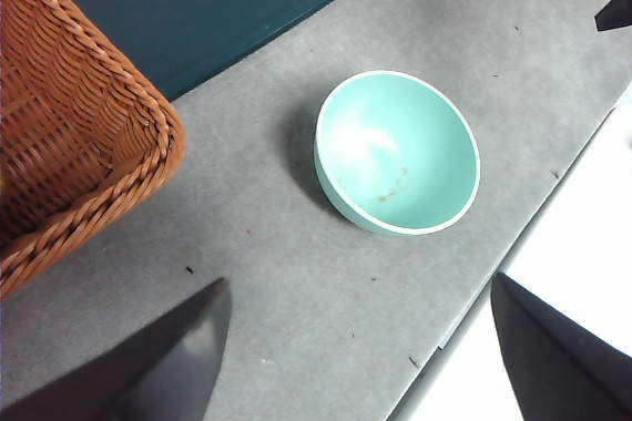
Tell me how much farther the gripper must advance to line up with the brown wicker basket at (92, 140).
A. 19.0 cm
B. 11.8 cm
A. 19.0 cm
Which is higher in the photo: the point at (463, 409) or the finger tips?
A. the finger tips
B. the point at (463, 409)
A. the finger tips
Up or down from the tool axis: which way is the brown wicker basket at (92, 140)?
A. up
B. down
B. down
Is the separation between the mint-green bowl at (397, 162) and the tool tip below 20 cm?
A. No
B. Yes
A. No
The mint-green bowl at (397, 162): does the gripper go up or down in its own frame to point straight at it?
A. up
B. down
B. down
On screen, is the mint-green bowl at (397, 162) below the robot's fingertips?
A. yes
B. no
B. no
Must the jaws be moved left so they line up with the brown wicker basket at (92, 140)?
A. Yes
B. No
A. Yes
